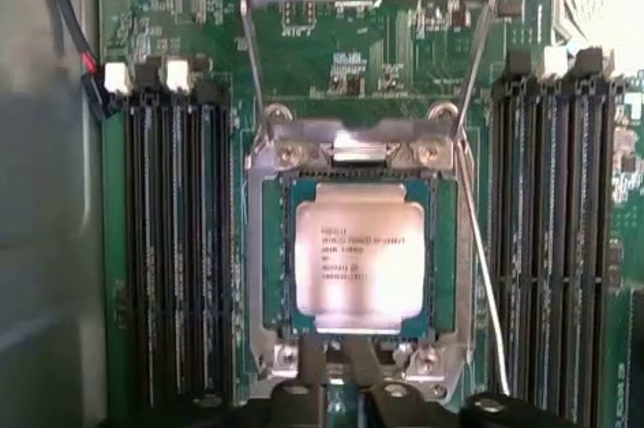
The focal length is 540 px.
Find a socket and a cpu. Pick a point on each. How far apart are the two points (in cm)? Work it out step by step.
Socket: pixel (265, 280), depth ~ 18.5 cm
Cpu: pixel (360, 256), depth ~ 17.7 cm
Offset across the image ~ 3.3 cm
Depth offset = 18.5 - 17.7 = 0.8 cm
Distance = sqrt(offset across the image**2 + depth offset**2) = sqrt(3.3**2 + 0.8**2) = 3.4 cm
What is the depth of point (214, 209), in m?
0.187
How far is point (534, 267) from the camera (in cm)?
17.6
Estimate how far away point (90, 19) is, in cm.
18.5
